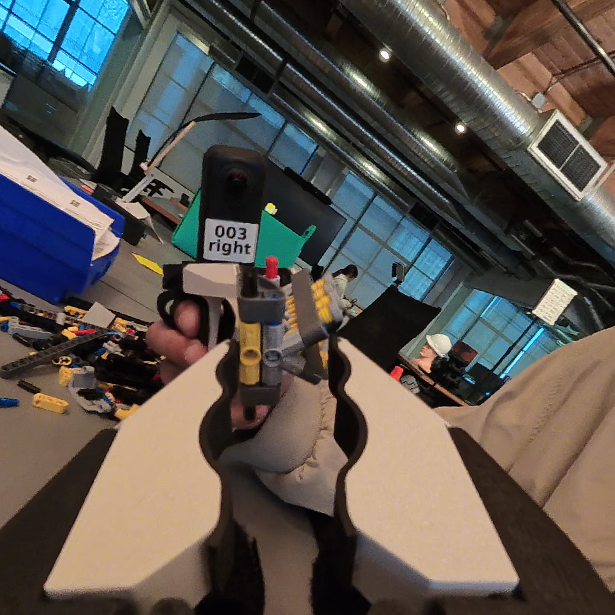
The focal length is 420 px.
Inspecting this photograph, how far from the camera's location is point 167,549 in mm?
61

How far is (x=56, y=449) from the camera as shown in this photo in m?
0.275

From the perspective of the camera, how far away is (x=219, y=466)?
37.9 cm

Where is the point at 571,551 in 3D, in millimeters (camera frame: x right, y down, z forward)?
(42, 40, 64)

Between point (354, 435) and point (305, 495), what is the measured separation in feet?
1.008

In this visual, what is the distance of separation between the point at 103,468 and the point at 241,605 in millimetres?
227

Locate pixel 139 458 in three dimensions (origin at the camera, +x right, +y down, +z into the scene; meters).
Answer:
(-0.034, 0.031, 0.080)

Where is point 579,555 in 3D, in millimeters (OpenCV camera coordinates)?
(43, 40, 63)

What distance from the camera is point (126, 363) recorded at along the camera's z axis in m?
0.390

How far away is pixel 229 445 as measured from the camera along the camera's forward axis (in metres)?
0.341

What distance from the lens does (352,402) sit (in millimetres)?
101

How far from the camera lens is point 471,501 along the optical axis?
0.073 metres

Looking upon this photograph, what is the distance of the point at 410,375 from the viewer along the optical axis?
355.1 centimetres

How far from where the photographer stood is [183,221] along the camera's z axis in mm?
1462
